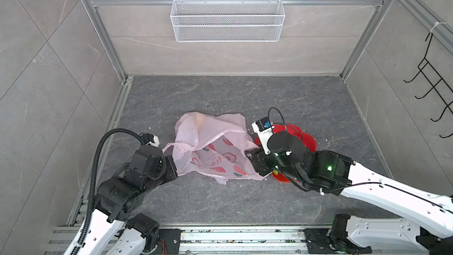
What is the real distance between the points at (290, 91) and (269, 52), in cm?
22.5
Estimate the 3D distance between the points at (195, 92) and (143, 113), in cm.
26.6
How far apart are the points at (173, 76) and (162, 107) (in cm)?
20.3
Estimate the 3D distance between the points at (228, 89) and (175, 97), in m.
0.268
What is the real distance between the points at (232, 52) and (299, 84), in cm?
38.7
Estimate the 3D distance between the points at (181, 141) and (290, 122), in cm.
51.5
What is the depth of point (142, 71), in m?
1.256
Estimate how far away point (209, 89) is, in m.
1.175
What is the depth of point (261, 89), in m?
1.180
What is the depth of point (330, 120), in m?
1.065
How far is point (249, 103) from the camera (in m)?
1.121
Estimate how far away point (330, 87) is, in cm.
119.3
